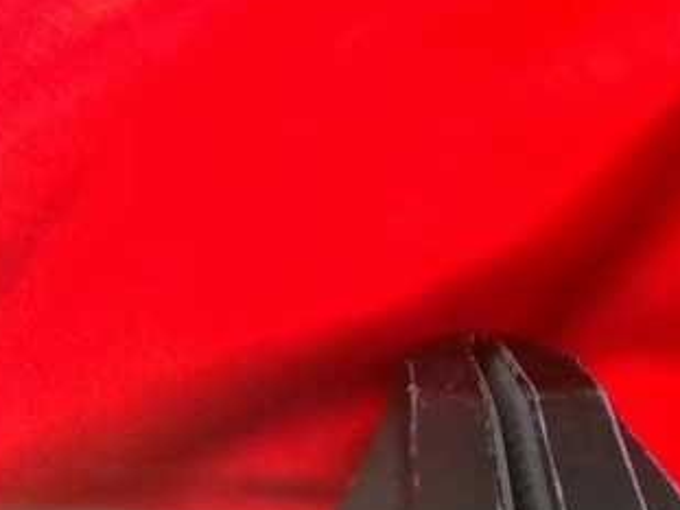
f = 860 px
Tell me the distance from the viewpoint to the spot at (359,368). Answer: around 3.3 inches
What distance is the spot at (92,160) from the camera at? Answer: around 4.0 inches
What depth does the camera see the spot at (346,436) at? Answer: around 3.4 inches
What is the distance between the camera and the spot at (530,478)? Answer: around 2.6 inches
